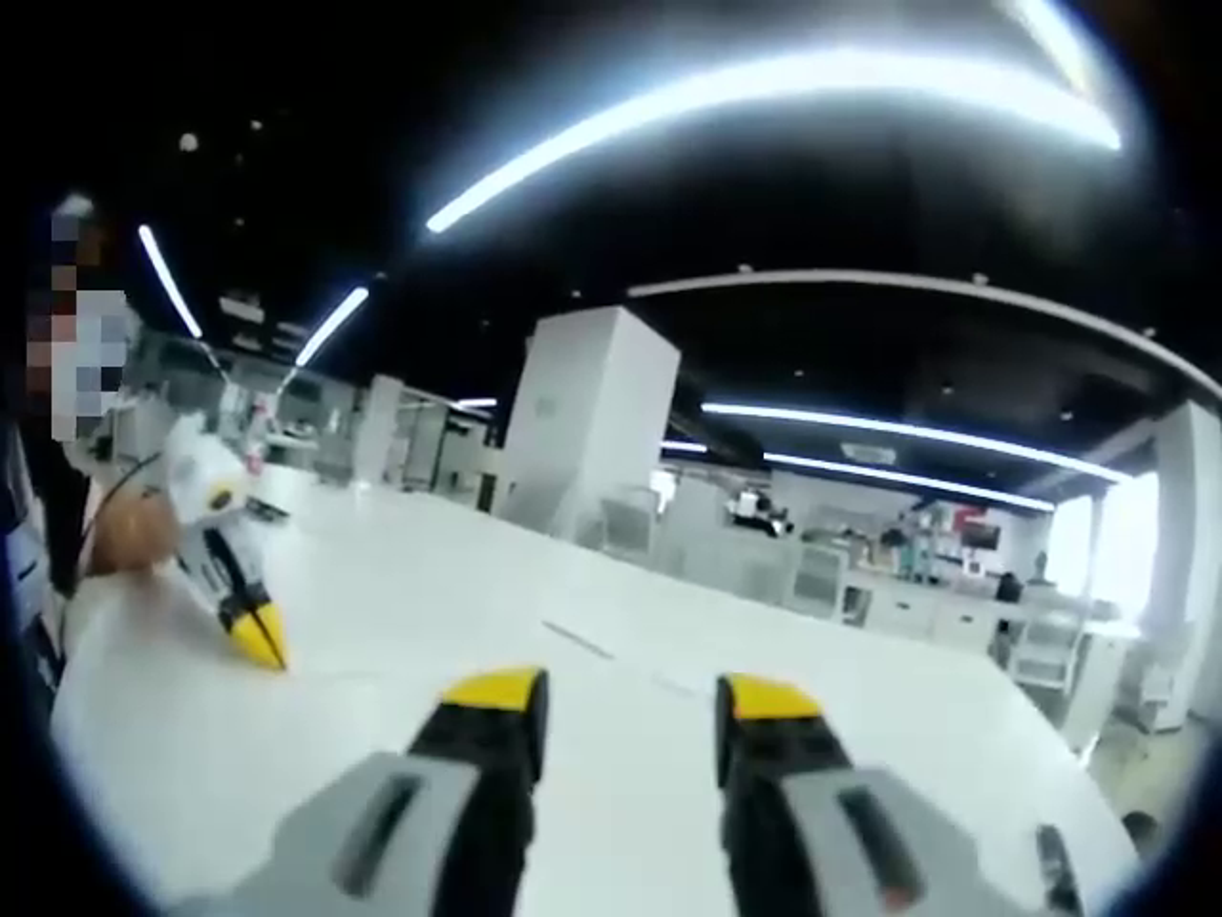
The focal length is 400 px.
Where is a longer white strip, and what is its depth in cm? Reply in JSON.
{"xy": [948, 488], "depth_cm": 417.3}
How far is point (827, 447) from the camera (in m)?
4.680
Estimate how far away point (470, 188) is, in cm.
158.4
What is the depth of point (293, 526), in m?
0.555
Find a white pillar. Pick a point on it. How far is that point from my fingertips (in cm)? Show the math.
Where the fingertips would meet: pixel (656, 651), depth: about 12.8 cm
White pillar: pixel (596, 390), depth: about 280.0 cm
Forward = object depth - fingertip depth = 280.0 - 12.8 = 267.2 cm
Right of the fingertips: about -20.0 cm
Down from the fingertips: about -74.7 cm
Total distance = sqrt(forward^2 + right^2 + down^2) = sqrt(267.2^2 + (-20.0)^2 + (-74.7)^2) = 278.2 cm
